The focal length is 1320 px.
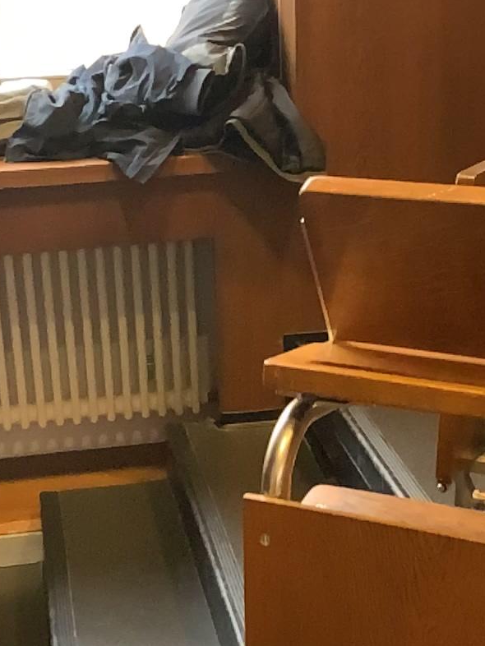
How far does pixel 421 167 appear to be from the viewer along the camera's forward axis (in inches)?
116

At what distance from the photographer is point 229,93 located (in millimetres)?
3024

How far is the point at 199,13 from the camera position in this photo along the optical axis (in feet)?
10.3

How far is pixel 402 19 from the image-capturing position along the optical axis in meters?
2.93

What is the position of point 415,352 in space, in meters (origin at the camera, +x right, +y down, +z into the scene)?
(0.15, 0.03, 1.16)

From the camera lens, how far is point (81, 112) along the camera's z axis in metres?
2.96

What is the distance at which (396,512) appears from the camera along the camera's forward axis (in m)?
1.06

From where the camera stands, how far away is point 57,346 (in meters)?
3.42

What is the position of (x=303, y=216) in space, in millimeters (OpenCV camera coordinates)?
(53, -92, 1160)

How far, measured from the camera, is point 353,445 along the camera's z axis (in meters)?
2.27

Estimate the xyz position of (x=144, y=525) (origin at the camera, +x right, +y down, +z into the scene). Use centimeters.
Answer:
(-23, 47, 306)

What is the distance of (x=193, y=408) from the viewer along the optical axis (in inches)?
130
